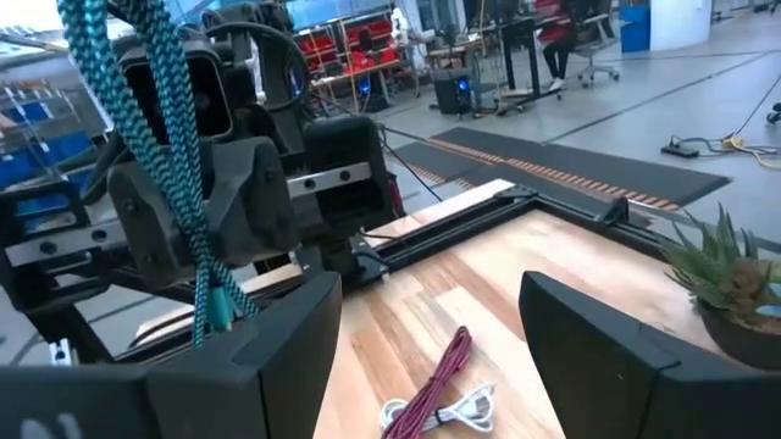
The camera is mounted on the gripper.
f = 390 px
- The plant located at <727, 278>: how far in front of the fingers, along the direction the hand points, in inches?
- 8.1 inches
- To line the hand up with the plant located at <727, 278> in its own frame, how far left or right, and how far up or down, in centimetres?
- 28.2 centimetres right and 11.2 centimetres down
